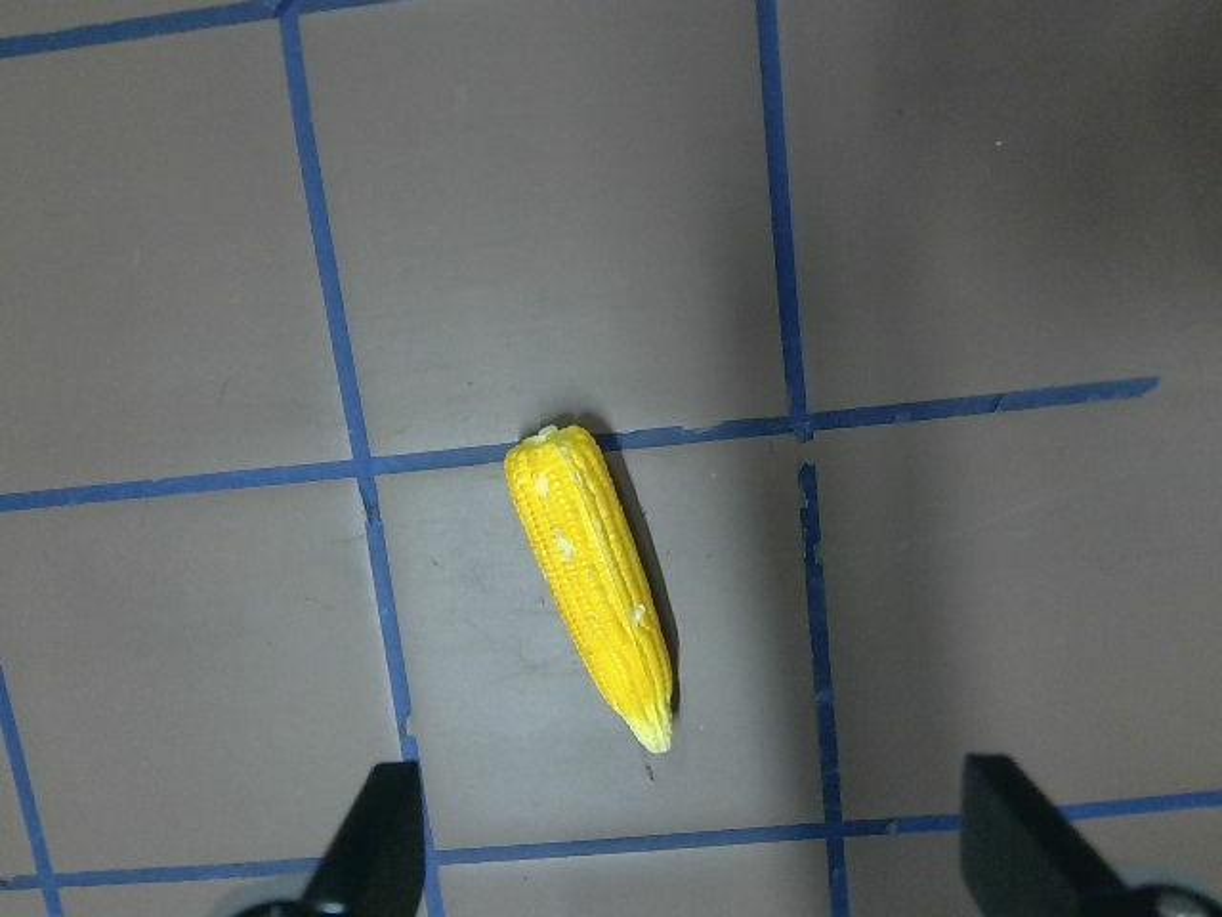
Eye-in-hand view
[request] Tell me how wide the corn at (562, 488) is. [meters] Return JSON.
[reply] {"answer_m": 0.047}
